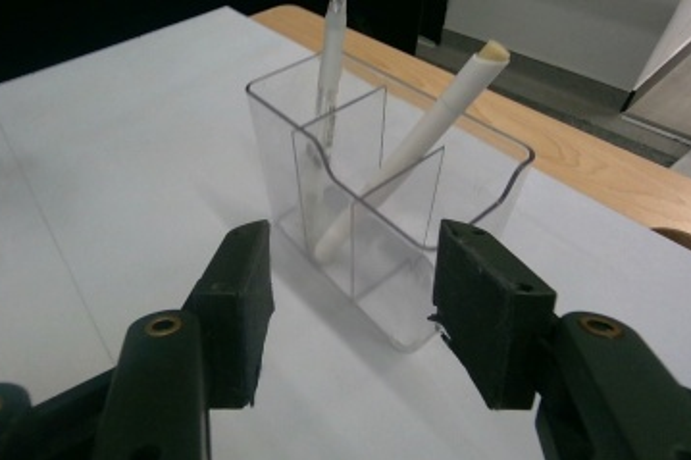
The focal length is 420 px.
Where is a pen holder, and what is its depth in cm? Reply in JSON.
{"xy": [457, 195], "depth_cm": 21.3}
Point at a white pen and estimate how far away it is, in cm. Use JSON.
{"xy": [489, 62], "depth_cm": 16.0}
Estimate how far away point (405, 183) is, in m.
0.201
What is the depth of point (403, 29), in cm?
128.1
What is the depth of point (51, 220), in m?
0.300
